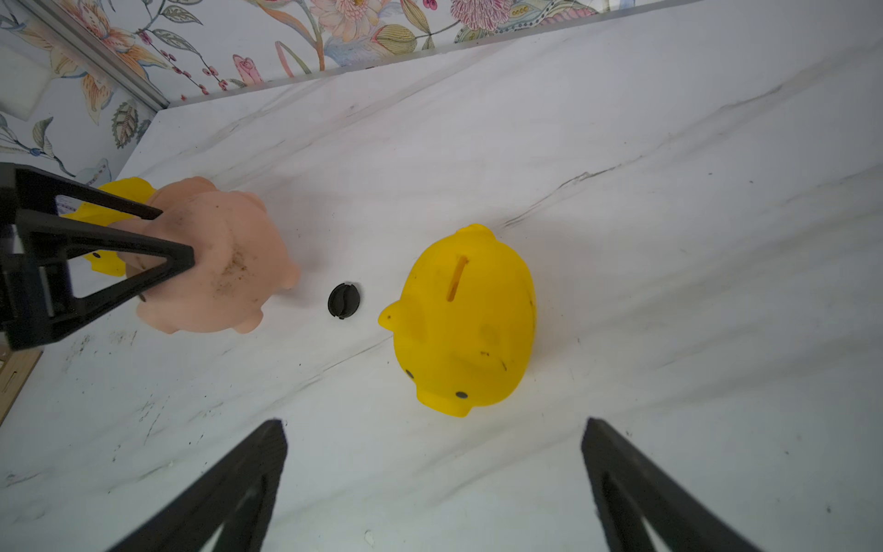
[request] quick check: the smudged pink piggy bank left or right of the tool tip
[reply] left
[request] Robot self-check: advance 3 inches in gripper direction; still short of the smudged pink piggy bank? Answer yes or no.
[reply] yes
